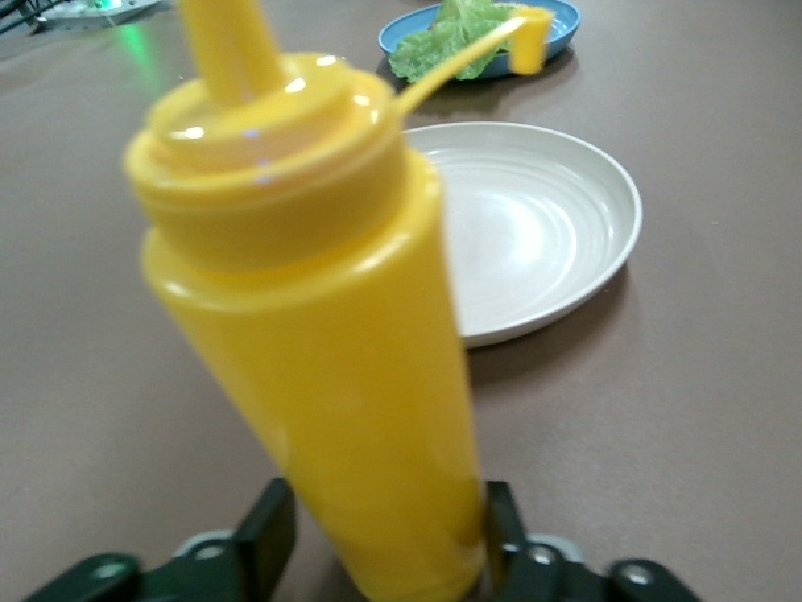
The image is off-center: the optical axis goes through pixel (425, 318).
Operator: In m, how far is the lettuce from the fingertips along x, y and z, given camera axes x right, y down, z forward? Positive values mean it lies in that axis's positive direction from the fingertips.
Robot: (0.045, -0.322, 0.281)
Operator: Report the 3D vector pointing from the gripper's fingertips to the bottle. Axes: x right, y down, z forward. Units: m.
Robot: (-0.006, -0.068, -0.098)
